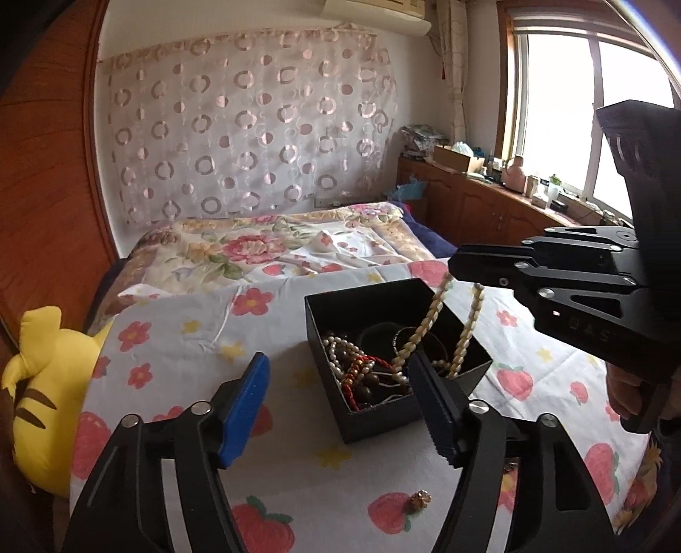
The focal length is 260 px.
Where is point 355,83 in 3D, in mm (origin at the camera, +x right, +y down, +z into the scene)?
(117, -1587, 1553)

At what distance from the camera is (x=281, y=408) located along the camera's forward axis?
204 mm

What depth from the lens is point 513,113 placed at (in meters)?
1.303

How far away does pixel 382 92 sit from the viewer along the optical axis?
1.651 meters

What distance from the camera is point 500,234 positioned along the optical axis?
4.266ft

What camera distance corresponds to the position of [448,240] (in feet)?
5.703

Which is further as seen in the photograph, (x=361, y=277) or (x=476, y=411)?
(x=361, y=277)

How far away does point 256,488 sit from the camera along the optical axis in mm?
143

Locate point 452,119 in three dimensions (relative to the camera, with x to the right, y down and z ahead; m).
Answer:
(0.920, -1.396, 1.671)

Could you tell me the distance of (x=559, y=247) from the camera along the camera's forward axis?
0.116 metres

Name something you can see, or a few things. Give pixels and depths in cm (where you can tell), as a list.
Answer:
- red cord bracelet (362,372)
- flower-and-strawberry printed sheet (179,323): 27.8 cm
- open black jewelry box (385,411): 15.8 cm
- cream bead necklace (430,323)
- small gold trinket (420,499): 13.4 cm

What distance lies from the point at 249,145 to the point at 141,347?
1.828 meters

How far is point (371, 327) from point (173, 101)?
2036 millimetres

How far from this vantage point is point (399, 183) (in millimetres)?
2153

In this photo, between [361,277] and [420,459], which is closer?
[420,459]

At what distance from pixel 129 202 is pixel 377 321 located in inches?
84.68

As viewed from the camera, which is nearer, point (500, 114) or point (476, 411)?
point (476, 411)

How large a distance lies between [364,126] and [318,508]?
2206 millimetres
